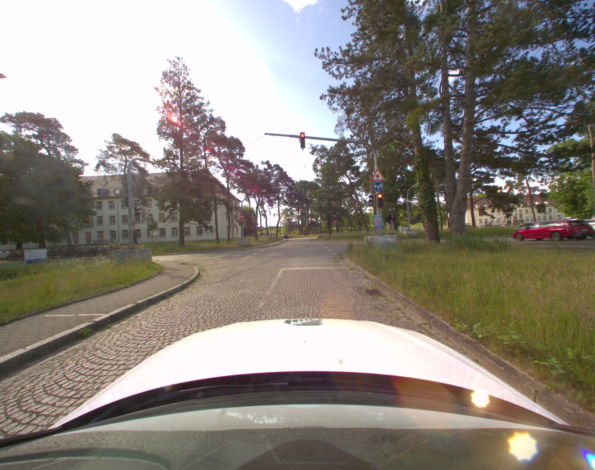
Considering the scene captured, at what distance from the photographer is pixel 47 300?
5544 millimetres

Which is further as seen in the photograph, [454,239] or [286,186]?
[286,186]

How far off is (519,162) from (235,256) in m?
18.7

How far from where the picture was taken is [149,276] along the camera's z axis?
908cm

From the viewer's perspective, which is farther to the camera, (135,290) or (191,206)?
(191,206)

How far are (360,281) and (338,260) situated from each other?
4792 mm

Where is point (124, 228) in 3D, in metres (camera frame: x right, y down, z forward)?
(-40.61, -1.41, 54.60)

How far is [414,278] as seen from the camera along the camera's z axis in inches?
219

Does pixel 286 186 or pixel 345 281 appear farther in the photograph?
pixel 286 186

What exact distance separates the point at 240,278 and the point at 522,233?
74.3 feet

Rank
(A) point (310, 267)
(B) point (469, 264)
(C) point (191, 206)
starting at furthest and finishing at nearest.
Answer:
(C) point (191, 206)
(A) point (310, 267)
(B) point (469, 264)

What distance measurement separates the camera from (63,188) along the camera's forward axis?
26.7m

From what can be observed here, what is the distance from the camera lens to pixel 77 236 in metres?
54.8

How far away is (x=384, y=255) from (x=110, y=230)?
2582 inches

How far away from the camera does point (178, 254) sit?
23.6 meters

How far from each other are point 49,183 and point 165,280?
26.8 m

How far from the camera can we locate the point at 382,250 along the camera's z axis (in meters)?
10.2

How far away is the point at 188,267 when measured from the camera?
12.5 meters

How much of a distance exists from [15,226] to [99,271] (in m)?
30.4

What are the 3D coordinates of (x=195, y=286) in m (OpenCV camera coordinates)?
(-3.42, 1.72, 7.85)

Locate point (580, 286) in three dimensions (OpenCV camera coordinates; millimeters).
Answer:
(3494, 627, 2816)

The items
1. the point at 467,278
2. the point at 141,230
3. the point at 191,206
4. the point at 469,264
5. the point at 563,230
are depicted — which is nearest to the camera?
the point at 467,278

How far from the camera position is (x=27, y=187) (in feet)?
75.0
